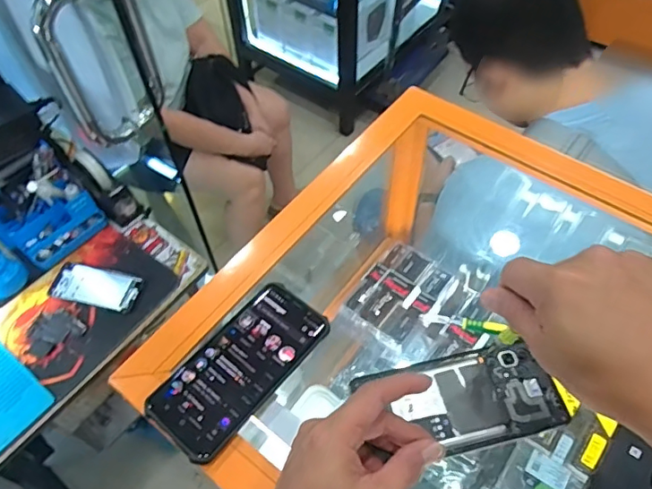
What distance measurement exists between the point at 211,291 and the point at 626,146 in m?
0.617

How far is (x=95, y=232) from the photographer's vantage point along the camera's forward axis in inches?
38.71

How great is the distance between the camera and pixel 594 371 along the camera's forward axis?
0.863 feet

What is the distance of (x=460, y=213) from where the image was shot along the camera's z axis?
79.7cm

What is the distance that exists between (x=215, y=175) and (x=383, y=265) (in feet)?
2.548

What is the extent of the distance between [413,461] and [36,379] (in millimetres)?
715

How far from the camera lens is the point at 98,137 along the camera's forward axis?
93.8cm

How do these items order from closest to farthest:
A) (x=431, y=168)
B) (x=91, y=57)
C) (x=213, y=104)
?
1. (x=91, y=57)
2. (x=431, y=168)
3. (x=213, y=104)

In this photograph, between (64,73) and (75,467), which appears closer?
(64,73)

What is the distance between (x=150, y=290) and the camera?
92.5cm

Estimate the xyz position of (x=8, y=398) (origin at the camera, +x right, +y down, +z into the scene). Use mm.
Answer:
(-495, 239, 814)

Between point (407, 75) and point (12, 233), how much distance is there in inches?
65.22

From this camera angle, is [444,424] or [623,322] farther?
[444,424]

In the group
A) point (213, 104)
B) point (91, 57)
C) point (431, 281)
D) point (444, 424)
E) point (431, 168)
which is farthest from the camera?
point (213, 104)

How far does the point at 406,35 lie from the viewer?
2072mm

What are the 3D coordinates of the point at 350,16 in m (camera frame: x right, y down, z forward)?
(0.083, -0.769, 1.762)

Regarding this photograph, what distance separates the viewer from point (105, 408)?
1.074 metres

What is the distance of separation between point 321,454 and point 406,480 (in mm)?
59

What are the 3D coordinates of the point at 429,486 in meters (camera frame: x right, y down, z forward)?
(0.165, 0.387, 0.833)

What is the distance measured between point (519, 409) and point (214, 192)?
3.884 ft

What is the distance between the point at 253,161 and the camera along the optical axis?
147.8 centimetres

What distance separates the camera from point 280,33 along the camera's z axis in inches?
83.38

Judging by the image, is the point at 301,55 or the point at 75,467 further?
the point at 301,55
